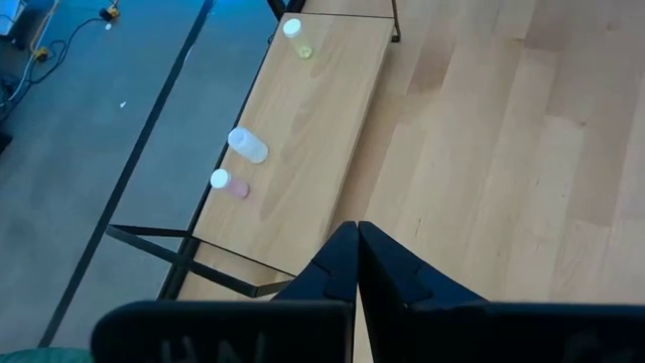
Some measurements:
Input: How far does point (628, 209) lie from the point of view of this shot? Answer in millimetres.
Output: 380 mm.
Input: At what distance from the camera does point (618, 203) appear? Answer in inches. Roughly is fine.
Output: 15 in.
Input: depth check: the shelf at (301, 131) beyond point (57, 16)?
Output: No.
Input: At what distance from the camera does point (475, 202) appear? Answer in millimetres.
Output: 432 mm.
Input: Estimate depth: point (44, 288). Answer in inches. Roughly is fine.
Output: 69 in.
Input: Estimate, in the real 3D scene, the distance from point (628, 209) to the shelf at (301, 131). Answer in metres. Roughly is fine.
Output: 0.42 m.
